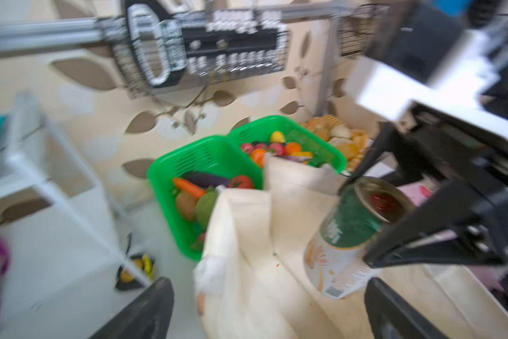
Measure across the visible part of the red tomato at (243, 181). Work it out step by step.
Real size ≈ 6.4 cm
Opposite edges: (230, 181), (252, 182)
Size in the image = √((252 - 230)² + (182 - 181)²) = 22 px
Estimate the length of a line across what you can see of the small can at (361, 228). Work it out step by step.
Real size ≈ 11.9 cm
Opposite edges: (321, 292), (391, 184)
Size in the image = √((391 - 321)² + (292 - 184)²) = 129 px
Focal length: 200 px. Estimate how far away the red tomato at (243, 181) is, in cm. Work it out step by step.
Distance = focal length × real size / size in the image = 200 × 6.4 / 22 = 58.2 cm
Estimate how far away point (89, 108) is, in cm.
45.0
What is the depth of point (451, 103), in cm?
9.9
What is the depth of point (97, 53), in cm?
41.1
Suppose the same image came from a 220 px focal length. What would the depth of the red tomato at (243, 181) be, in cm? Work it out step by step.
Distance = focal length × real size / size in the image = 220 × 6.4 / 22 = 64.0 cm
